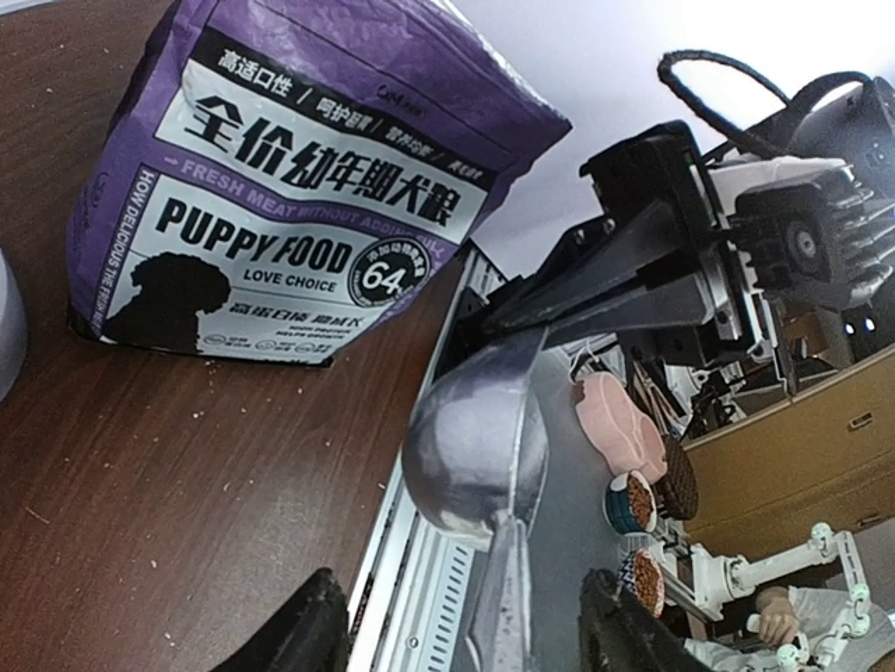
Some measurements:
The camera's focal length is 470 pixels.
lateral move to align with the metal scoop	right 0.2 centimetres
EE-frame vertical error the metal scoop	up 1.7 centimetres
